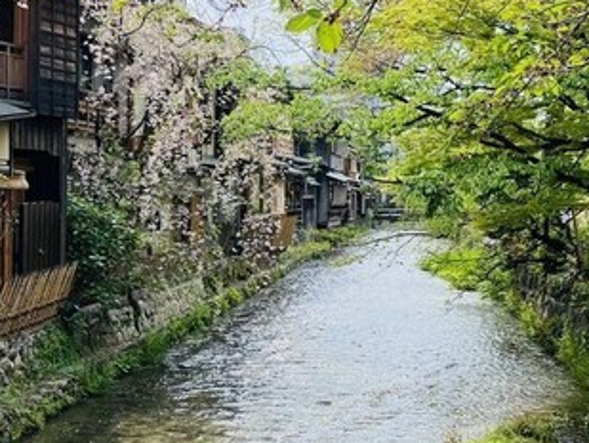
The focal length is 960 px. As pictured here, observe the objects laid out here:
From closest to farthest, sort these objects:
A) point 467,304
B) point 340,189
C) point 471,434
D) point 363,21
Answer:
point 363,21
point 471,434
point 467,304
point 340,189

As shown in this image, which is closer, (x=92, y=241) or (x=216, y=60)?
(x=92, y=241)

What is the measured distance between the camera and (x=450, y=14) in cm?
1181

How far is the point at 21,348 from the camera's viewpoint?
629 inches

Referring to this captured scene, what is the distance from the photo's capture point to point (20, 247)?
1766 centimetres

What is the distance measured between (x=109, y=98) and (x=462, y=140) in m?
11.0

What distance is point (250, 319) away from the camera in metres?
25.5

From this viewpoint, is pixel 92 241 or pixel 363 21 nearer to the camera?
pixel 363 21

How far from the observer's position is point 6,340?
1540 centimetres

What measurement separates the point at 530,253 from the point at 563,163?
23.9 ft

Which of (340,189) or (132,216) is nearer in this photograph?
(132,216)

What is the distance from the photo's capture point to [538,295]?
25.2 m

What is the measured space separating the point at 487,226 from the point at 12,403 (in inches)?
302

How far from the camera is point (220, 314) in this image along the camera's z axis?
85.4 feet

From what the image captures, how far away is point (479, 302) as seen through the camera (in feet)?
96.2

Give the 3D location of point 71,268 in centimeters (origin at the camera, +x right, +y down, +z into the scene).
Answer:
(-411, 86, 1791)

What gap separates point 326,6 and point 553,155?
11246 mm

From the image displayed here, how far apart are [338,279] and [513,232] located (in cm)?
1579

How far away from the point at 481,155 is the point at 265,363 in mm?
7597

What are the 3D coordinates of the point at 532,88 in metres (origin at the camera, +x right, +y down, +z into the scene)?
(2.51, -1.40, 10.10)

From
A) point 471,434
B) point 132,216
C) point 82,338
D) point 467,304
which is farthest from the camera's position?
point 467,304

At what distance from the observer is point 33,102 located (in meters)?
18.0

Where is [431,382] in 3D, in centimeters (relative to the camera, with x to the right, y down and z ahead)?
(258, 302, 1807)
